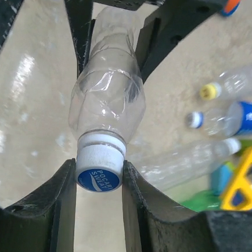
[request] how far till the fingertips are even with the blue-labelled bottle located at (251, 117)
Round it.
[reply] 22 cm
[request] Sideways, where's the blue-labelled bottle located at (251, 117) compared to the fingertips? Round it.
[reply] 28 cm right
